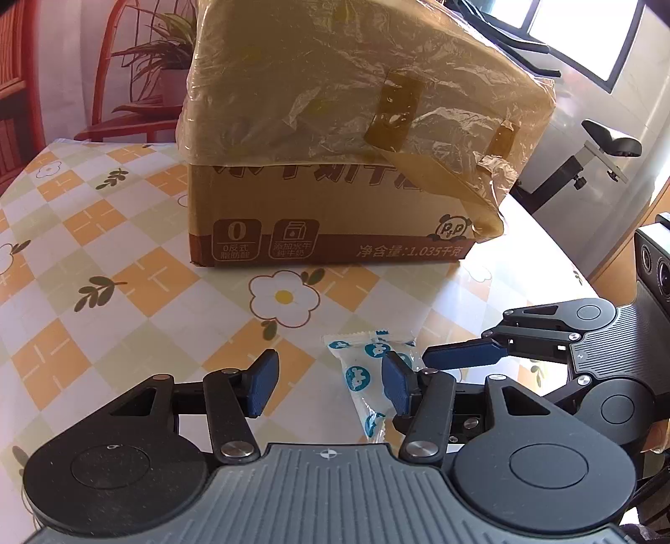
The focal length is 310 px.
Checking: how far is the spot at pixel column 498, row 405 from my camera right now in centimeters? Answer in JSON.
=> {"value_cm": 7.4}
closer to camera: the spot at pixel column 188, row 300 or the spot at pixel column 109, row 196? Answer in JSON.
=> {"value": "spot at pixel column 188, row 300"}
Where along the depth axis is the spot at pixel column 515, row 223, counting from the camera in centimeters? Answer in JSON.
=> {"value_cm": 48.4}
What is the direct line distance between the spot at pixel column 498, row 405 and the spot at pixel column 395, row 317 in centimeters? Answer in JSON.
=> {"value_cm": 18.8}
